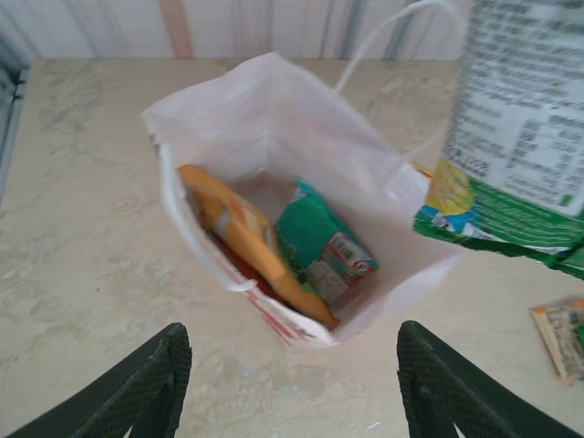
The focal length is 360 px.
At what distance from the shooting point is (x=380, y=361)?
45.9 cm

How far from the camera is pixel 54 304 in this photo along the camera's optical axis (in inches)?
17.82

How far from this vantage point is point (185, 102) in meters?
0.261

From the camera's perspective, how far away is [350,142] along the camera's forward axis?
305 mm

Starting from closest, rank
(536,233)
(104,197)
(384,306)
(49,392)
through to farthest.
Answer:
(536,233)
(384,306)
(49,392)
(104,197)

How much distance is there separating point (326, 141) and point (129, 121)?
0.366m

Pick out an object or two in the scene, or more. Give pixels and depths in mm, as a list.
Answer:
- teal packet [321,240]: 403 mm
- loose orange packet [563,336]: 472 mm
- paper bag [274,119]: 343 mm
- beige table [82,228]: 486 mm
- green packet [516,128]: 109 mm

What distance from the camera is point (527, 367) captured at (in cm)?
46.9

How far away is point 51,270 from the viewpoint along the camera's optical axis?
46.6cm

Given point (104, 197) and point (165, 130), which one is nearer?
point (165, 130)

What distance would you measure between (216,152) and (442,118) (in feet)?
1.372

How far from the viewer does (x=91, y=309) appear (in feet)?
1.489

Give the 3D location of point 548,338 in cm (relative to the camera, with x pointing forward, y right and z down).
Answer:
(47.3, 35.0, 16.4)

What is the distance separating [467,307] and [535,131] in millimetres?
448

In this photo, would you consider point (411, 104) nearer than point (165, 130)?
No

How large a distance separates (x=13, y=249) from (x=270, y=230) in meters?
0.385

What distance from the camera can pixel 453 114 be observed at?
127 mm

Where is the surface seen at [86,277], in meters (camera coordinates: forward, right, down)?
(0.466, -0.267, 0.081)
